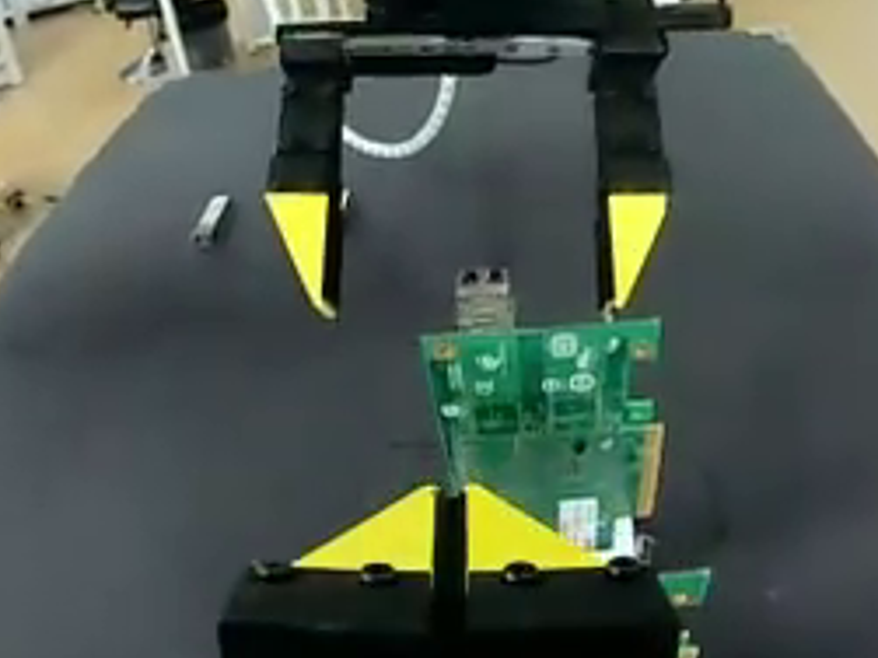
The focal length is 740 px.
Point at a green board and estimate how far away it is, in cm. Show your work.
Location: (543, 418)
Edges: (443, 448), (659, 432)
Apparent span = sqrt((659 - 443)**2 + (448 - 432)**2) = 217 px
Physical span ~ 6.7 cm
Depth = focal length * physical span / apparent span = 740 * 6.7 / 217 = 22.8 cm
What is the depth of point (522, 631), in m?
0.072
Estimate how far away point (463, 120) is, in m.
0.609
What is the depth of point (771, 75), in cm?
62.7
